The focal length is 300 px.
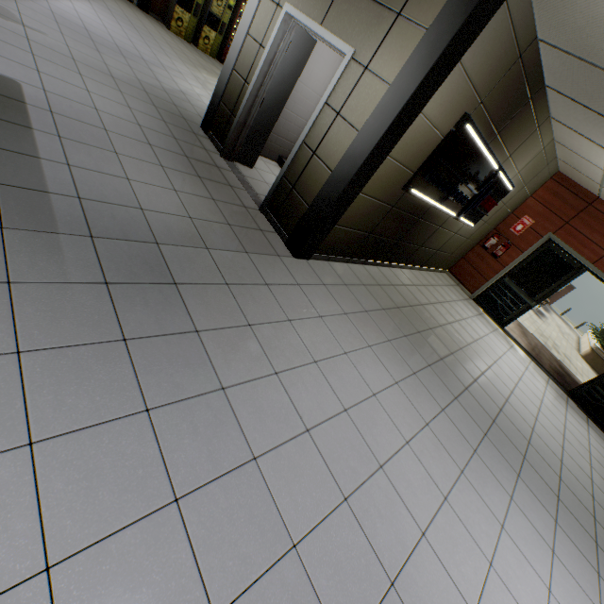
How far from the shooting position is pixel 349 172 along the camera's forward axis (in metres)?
3.40

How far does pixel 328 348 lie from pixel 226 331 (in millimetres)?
1110

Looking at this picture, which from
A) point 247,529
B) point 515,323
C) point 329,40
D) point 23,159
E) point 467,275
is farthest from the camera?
point 515,323

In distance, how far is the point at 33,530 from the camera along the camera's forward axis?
47.0 inches

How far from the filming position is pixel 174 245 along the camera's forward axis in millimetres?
2838

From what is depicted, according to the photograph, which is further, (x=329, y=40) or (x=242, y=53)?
(x=242, y=53)

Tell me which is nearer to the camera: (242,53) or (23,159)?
(23,159)

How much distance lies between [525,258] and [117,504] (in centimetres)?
915

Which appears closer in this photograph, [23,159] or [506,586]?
[506,586]

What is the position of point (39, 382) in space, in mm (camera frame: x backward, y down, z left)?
(-1533, 410, 1334)

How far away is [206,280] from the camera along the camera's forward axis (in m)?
2.76

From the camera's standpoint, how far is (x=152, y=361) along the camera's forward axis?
1.94 meters

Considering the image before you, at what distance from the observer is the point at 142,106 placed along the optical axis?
4.67 m

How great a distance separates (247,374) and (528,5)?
4225 millimetres

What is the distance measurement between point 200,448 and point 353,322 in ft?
7.95

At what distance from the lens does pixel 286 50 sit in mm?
4273

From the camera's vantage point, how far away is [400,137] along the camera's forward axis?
3.27 meters

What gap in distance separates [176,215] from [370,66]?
260 cm

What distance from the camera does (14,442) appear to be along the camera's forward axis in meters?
1.34

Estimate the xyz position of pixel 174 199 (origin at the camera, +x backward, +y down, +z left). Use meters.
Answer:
(-3.38, -1.14, 1.43)

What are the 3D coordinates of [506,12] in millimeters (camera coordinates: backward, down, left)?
(-2764, -2647, -1870)

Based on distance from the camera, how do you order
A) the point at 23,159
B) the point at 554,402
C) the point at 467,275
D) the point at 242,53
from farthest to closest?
the point at 467,275 → the point at 554,402 → the point at 242,53 → the point at 23,159

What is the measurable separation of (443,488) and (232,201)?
4020mm
